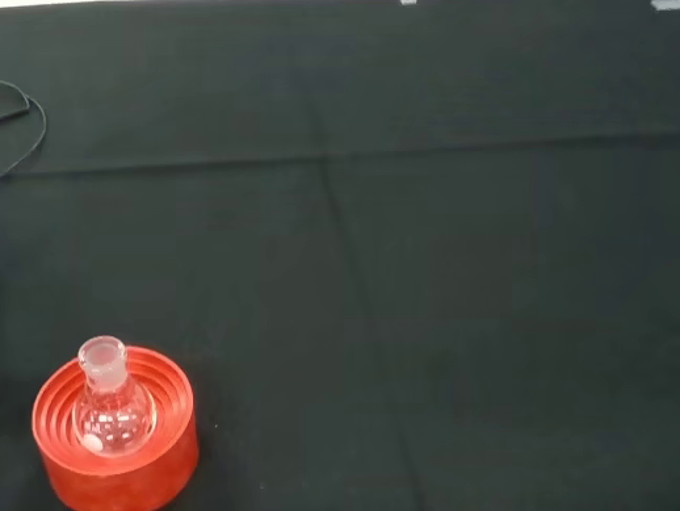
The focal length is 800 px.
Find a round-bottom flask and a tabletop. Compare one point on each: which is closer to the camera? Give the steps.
Round-bottom flask: pixel (113, 410), depth ≈ 45.9 cm
Tabletop: pixel (431, 313), depth ≈ 59.5 cm
Comparison: 45.9 < 59.5
Answer: round-bottom flask
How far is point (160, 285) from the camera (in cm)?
61.3
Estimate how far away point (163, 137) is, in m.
0.751
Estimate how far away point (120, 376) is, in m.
0.448
